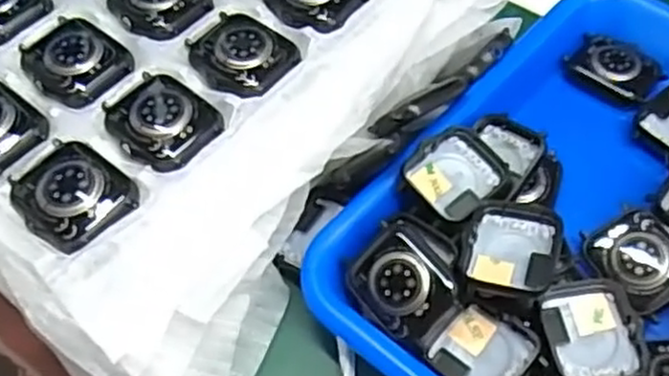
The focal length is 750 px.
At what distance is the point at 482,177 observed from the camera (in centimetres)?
34.0

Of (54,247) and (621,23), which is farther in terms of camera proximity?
(621,23)

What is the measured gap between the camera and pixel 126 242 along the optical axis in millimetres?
284

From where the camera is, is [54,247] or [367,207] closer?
[54,247]

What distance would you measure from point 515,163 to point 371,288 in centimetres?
9.4

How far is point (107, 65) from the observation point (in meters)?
0.326

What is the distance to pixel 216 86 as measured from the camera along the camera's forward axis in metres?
0.324

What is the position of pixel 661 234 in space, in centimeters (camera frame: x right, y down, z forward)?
(14.1, 2.0, 32.1)

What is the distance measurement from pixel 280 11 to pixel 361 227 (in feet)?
0.351

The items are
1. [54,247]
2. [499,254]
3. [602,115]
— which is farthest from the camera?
[602,115]

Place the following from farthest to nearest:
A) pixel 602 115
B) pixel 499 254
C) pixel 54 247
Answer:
pixel 602 115 → pixel 499 254 → pixel 54 247

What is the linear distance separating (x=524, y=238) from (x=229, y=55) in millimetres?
150

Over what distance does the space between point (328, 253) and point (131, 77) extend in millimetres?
114

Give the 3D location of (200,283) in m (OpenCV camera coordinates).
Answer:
(-0.052, 0.037, 0.295)

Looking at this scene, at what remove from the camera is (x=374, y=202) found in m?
0.331

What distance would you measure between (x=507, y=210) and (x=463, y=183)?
0.086ft

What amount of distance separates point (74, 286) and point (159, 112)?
0.080m

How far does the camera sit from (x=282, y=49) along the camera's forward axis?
1.085 ft

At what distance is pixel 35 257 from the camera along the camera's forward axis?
277mm

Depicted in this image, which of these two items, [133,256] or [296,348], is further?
[296,348]

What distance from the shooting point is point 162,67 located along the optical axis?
0.328 meters

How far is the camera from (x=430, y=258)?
30.8cm

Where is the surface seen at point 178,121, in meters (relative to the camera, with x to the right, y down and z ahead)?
(-0.064, -0.028, 0.309)
